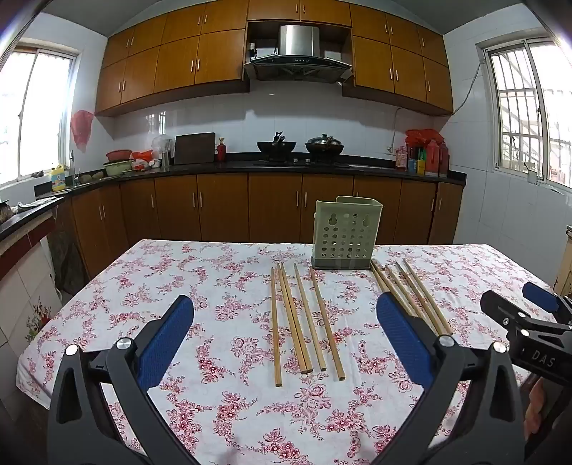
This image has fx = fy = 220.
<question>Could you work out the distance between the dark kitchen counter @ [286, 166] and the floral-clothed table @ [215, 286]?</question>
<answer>1.25 meters</answer>
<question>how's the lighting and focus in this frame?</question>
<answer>Bright daylight from the windows with the scene mostly sharp, though the windows are blown out.</answer>
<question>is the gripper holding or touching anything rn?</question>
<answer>No, nothing in its jaws</answer>
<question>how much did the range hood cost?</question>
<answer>Can't tell from a photo</answer>
